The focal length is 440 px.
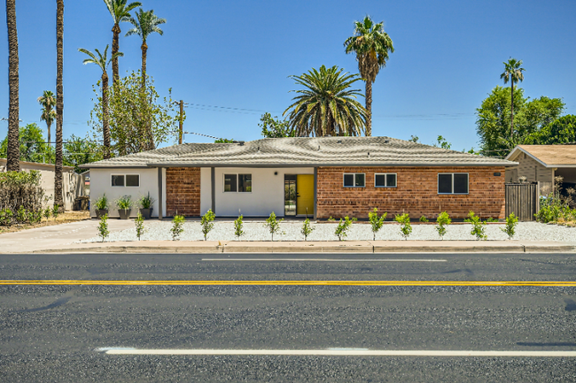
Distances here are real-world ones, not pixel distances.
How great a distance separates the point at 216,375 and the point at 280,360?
660 mm

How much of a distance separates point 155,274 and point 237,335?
425 centimetres

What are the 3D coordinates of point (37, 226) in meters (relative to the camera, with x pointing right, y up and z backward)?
(-10.96, -1.55, -19.28)

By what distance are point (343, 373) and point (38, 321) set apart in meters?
4.04

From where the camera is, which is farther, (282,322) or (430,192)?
(430,192)

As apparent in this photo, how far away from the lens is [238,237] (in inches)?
587

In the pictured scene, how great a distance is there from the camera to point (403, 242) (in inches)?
527

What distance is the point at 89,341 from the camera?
4898 mm

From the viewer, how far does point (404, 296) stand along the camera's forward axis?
6.91m

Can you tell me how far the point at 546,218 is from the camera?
20484 mm

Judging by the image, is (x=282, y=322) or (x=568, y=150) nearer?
(x=282, y=322)

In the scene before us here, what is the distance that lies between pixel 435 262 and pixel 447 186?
12.2 meters

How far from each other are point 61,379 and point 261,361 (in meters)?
1.82

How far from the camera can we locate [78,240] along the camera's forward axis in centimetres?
1458

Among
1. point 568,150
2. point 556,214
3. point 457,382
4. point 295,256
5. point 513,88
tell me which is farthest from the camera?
point 513,88

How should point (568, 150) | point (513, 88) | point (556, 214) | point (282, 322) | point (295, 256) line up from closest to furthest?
1. point (282, 322)
2. point (295, 256)
3. point (556, 214)
4. point (568, 150)
5. point (513, 88)

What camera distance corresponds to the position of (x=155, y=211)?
2328 centimetres

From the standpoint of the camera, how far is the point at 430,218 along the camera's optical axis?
2158 cm

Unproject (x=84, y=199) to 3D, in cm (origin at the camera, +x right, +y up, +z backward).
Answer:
(-1383, -54, -2994)

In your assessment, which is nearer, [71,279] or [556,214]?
[71,279]

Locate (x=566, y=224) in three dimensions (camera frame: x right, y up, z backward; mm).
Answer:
(12135, -1428, -19172)

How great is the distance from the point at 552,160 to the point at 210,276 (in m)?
26.7

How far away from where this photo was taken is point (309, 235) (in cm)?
1572
